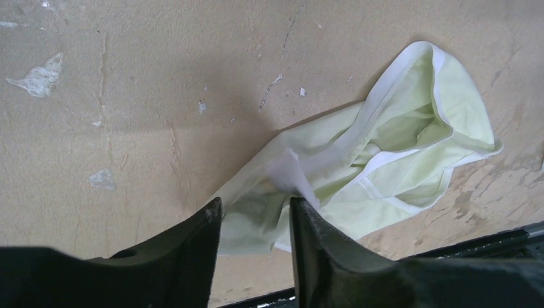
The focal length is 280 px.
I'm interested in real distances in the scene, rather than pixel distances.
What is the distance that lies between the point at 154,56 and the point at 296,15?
0.089 metres

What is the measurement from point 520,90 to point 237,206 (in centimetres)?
29.2

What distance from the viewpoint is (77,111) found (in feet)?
0.531

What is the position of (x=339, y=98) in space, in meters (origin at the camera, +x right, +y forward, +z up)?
(0.048, 0.210, 0.044)

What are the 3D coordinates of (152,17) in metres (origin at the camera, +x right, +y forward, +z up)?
(-0.068, 0.150, 0.077)

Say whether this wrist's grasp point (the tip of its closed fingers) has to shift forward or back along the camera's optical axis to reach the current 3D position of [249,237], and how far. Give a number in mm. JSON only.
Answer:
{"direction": "forward", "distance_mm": 43}

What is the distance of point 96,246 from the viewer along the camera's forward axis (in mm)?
213

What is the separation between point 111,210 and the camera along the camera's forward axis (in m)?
0.201

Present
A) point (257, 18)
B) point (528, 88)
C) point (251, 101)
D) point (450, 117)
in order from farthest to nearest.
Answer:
point (528, 88)
point (450, 117)
point (251, 101)
point (257, 18)

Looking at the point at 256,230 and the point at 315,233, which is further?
the point at 256,230

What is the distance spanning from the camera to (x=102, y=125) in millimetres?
170

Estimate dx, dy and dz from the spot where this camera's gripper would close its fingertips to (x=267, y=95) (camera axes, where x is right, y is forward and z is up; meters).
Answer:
(0.002, 0.044, 0.067)

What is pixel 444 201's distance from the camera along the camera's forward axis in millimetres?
320

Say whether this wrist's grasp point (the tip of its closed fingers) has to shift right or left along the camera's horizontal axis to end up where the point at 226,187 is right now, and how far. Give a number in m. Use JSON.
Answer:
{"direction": "left", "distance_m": 0.030}

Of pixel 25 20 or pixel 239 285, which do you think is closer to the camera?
pixel 25 20

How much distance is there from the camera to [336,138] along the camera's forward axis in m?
0.221

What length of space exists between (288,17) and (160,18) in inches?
2.95

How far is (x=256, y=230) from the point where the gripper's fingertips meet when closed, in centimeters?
5.1

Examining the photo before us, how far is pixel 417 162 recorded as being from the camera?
24.5cm

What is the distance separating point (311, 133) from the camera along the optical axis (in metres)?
0.214

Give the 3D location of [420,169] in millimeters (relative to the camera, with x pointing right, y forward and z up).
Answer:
(131, 248, -11)

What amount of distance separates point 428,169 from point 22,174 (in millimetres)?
307

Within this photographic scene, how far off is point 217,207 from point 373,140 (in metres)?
0.148

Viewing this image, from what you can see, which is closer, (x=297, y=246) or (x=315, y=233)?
(x=315, y=233)

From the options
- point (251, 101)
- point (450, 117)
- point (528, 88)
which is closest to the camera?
point (251, 101)

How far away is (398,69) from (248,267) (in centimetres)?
22.7

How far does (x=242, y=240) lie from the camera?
19.1 centimetres
